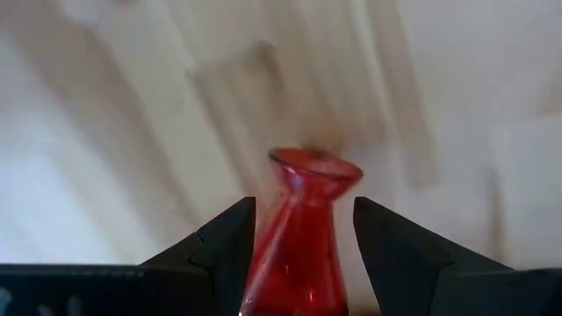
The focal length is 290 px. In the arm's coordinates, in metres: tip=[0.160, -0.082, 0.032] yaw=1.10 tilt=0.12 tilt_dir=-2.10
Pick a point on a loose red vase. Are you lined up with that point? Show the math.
Loose red vase: pixel (299, 250)
Spot straight below the gripper: (309, 202)
Gap right in the picture ~ -0.003 m
Gap up in the picture ~ -0.020 m
Picture right, in the arm's axes = (cos(yaw), sin(yaw)) = (cos(1.10), sin(1.10)) = (0.454, 0.891)
Picture up, in the arm's axes = (-sin(yaw), cos(yaw)) = (-0.891, 0.454)
Move = gap right * picture right + gap up * picture up = -0.003 * (0.454, 0.891) + (-0.020) * (-0.891, 0.454) = (0.016, -0.012) m
New position = tip + move = (0.160, -0.082) + (0.016, -0.012) = (0.176, -0.094) m
Distance to move = sqrt(0.016**2 + (-0.012)**2) = 0.02000 m
Lined up (within 0.02 m)? 0.02000 >= 0.02, so no
